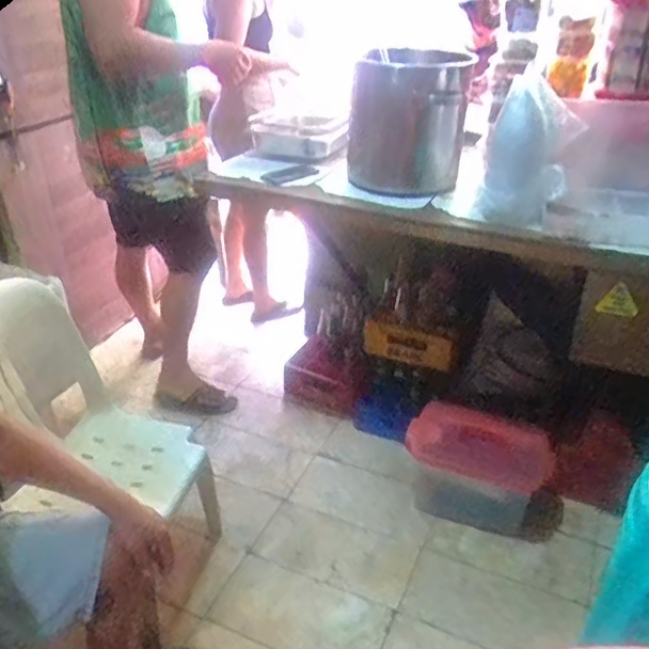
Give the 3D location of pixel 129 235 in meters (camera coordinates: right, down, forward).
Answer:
(-0.564, -0.258, 1.812)

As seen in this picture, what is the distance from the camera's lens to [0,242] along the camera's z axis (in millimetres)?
1870

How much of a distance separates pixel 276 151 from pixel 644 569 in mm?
1252

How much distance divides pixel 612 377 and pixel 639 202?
0.420 meters

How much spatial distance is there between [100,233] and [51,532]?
1384 millimetres

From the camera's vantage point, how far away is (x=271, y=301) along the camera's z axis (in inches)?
103.93

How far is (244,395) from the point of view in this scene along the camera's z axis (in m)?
2.009

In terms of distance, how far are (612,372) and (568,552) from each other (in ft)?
1.642

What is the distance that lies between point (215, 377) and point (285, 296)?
1.827 feet

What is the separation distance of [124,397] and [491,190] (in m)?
1.364

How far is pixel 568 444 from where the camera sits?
5.333 feet

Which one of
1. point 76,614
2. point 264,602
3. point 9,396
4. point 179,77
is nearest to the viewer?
point 76,614

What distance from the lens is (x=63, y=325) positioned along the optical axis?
138.2 cm

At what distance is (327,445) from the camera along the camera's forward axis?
189.1cm

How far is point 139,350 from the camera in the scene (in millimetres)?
2338

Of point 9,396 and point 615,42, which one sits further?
point 615,42

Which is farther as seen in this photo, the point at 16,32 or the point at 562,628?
the point at 16,32

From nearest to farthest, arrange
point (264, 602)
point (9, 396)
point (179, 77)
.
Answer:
point (9, 396), point (264, 602), point (179, 77)

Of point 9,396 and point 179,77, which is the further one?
point 179,77

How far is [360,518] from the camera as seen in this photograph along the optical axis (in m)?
1.665

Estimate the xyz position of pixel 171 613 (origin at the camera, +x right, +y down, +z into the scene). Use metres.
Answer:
(-0.340, 0.640, 1.387)

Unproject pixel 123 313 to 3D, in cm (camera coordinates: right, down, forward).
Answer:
(-76.3, -4.2, 237.1)

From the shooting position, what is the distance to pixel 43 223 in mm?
2034
